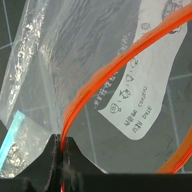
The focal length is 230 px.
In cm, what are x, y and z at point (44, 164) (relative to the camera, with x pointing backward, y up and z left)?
(-9.1, -2.9, 2.1)

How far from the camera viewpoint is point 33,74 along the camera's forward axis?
1.050 ft

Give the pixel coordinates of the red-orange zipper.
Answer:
(113, 72)

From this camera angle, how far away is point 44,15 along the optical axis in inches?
12.46

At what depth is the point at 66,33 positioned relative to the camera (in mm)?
303

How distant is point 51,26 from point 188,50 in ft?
0.575

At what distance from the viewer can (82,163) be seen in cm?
9.3

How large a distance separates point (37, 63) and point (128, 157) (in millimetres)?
179

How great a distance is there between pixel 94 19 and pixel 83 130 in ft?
0.466

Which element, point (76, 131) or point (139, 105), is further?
point (76, 131)

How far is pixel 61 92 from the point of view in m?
0.305

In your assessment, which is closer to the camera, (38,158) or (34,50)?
(38,158)

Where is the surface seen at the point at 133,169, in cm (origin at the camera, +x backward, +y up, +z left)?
(-28.0, -9.1, -4.7)

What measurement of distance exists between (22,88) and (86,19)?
0.442 ft

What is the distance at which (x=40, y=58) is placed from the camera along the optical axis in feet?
1.039

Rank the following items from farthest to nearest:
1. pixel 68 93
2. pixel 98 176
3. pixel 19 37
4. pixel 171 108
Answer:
pixel 19 37 → pixel 68 93 → pixel 171 108 → pixel 98 176

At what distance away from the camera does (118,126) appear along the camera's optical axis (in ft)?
0.939

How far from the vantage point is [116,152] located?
288 millimetres
